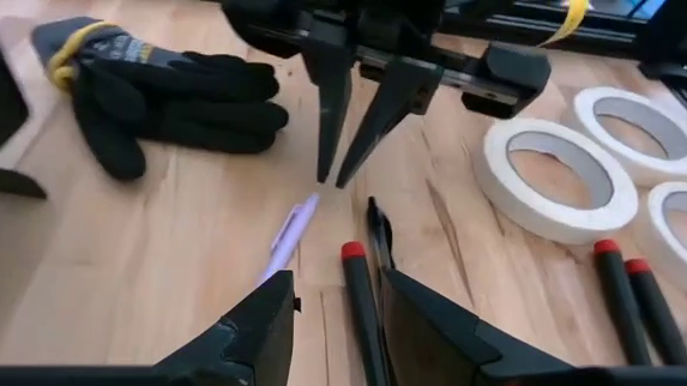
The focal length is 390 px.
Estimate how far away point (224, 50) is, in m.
0.35
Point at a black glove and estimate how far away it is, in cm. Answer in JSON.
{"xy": [192, 103], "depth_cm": 26.5}
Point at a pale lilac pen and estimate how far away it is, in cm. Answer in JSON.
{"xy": [285, 241], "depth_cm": 23.6}
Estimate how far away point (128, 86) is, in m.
0.25
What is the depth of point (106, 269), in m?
0.21
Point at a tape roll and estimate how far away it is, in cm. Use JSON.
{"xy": [571, 225], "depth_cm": 25.3}
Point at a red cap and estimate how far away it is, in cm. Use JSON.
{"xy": [351, 251], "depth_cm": 22.2}
